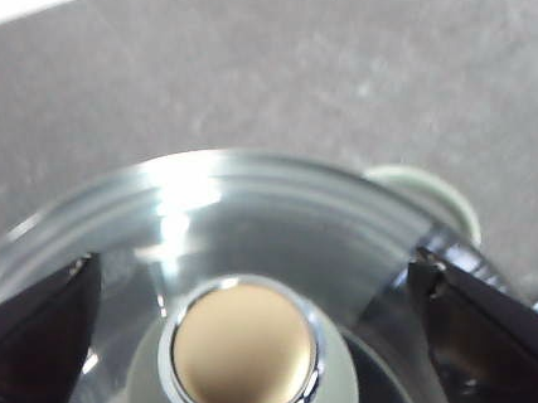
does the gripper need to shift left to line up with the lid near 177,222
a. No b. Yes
b
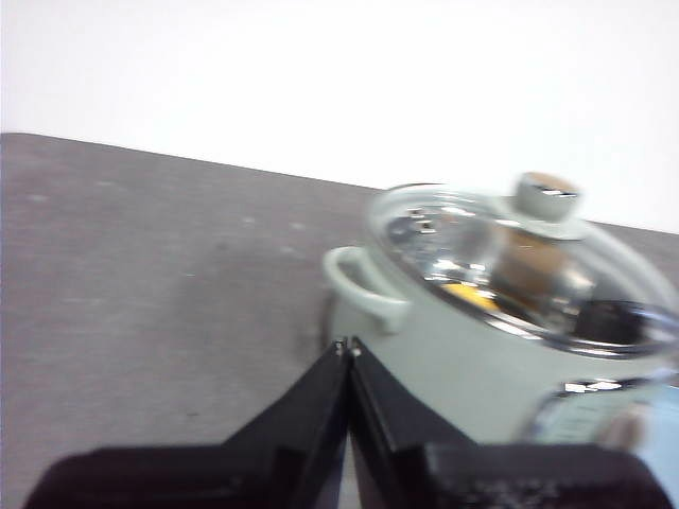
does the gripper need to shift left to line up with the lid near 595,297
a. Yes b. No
b
